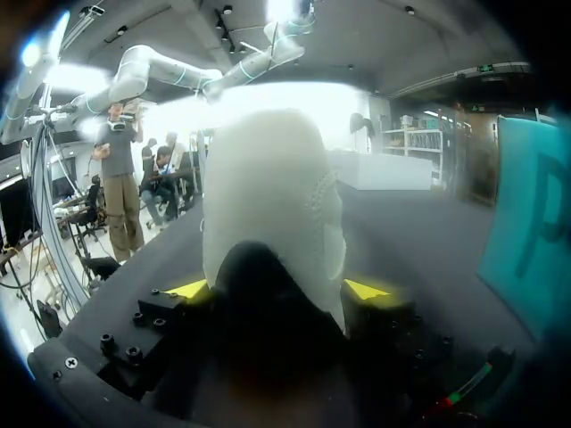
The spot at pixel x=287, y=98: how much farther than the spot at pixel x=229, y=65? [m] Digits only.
1.11

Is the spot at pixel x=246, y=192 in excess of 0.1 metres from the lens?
no

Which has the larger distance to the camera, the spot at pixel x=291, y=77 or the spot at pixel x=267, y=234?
spot at pixel x=291, y=77

